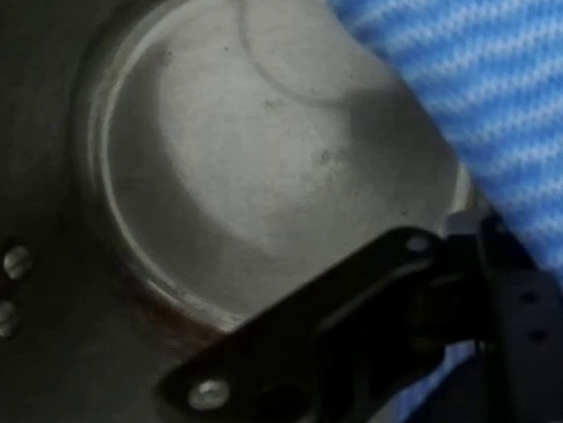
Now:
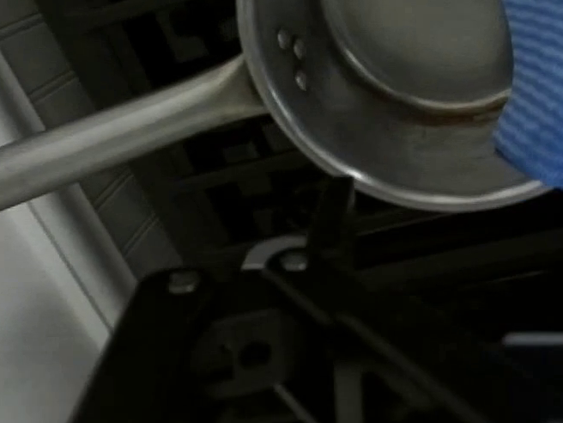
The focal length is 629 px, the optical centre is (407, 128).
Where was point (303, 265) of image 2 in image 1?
on the gripper
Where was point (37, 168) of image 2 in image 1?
out of view
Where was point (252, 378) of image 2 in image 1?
on the gripper
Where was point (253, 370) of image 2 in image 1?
on the gripper
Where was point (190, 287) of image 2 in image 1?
on the gripper
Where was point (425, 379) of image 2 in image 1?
on the gripper
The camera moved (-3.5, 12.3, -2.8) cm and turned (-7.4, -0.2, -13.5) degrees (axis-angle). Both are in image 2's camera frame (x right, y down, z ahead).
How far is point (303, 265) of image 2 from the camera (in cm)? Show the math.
In image 1: it moves with the camera, so can't triangulate
Estimated depth ≈ 11.4 cm
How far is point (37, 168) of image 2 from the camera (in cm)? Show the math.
In image 1: out of view, so can't triangulate
Estimated depth ≈ 24.6 cm
